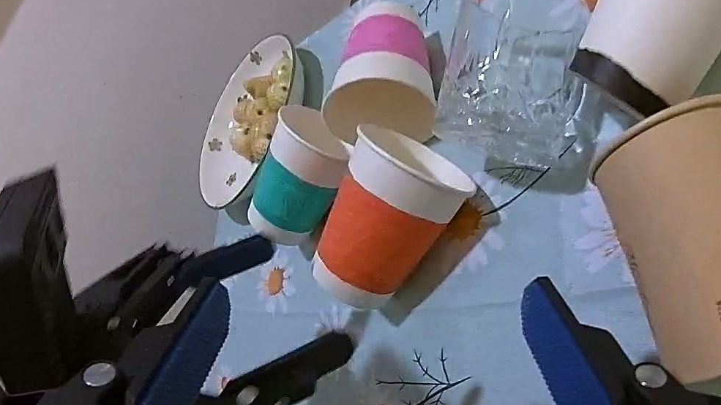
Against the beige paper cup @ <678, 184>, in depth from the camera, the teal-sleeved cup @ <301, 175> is farther.
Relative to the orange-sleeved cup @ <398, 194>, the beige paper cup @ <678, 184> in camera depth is closer.
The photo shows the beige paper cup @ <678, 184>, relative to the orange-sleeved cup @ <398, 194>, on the right.
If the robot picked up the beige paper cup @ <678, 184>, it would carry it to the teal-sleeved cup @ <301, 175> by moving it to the left in the frame.
